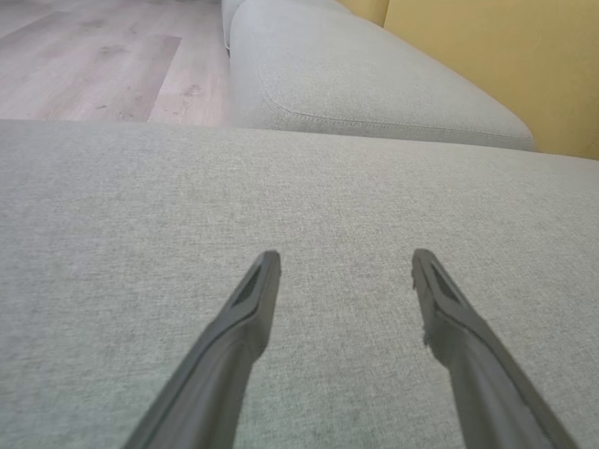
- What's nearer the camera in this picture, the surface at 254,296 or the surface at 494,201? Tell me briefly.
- The surface at 254,296.
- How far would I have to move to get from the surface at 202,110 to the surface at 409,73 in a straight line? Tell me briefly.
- About 34.1 inches.
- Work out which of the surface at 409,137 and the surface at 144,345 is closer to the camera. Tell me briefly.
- Going with the surface at 144,345.
